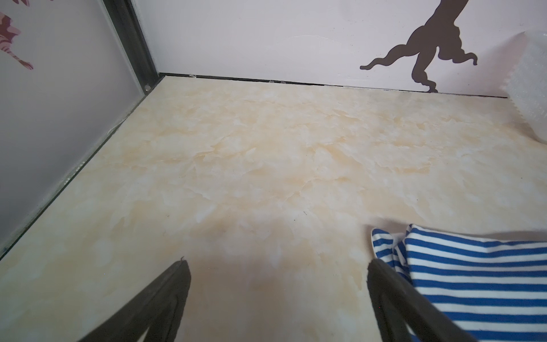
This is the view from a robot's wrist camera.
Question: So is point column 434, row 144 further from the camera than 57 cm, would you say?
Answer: No

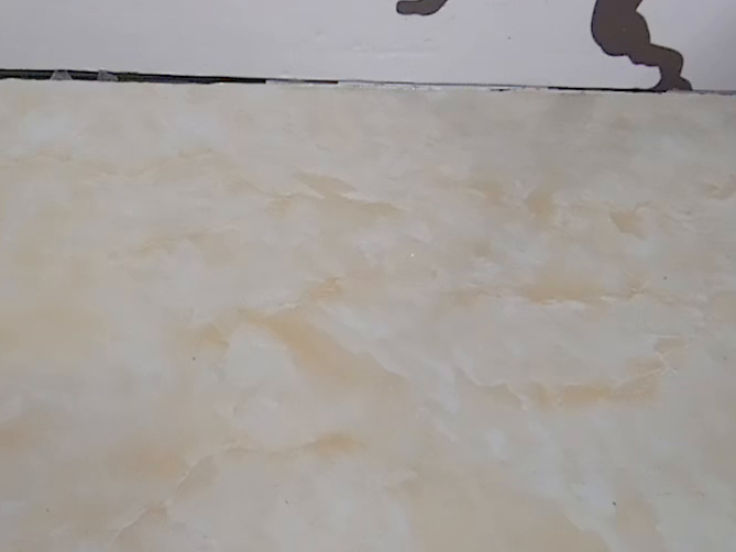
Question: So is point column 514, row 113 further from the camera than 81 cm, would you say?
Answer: No

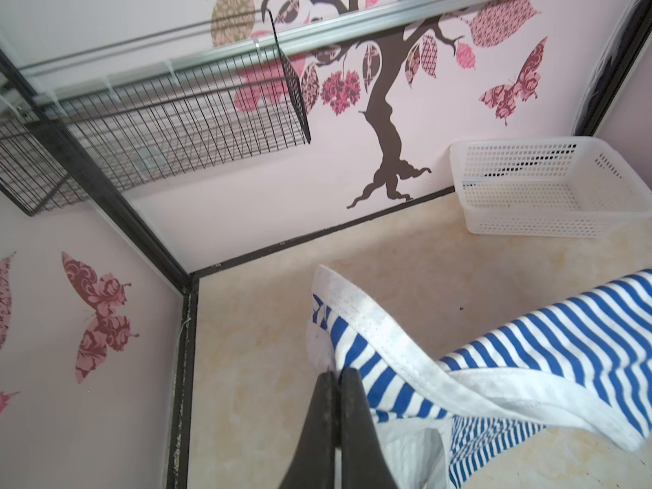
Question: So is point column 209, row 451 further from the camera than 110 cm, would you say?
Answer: No

